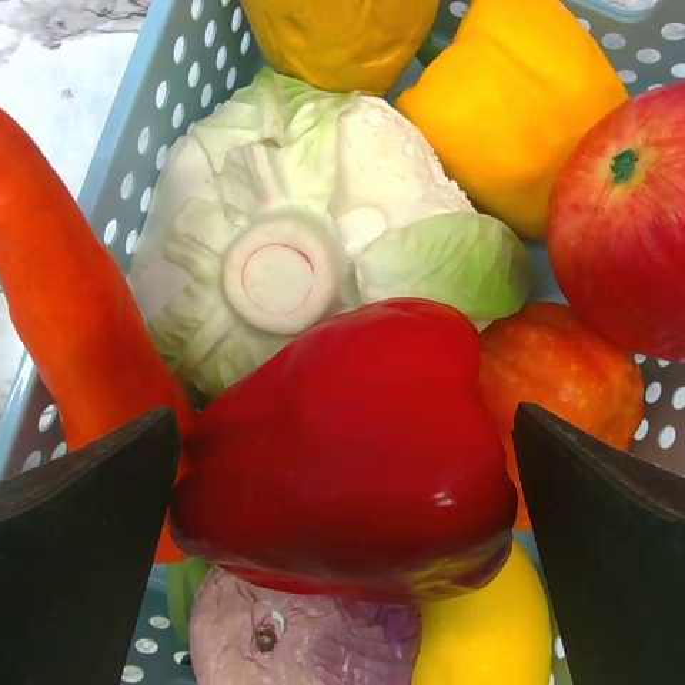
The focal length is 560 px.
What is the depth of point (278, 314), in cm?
15.5
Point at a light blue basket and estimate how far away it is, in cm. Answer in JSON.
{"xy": [196, 53], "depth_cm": 17.9}
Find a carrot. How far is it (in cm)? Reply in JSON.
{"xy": [74, 314], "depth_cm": 13.0}
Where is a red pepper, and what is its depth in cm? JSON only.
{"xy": [347, 474], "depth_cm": 11.7}
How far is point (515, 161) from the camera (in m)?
0.181
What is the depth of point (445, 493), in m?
0.113
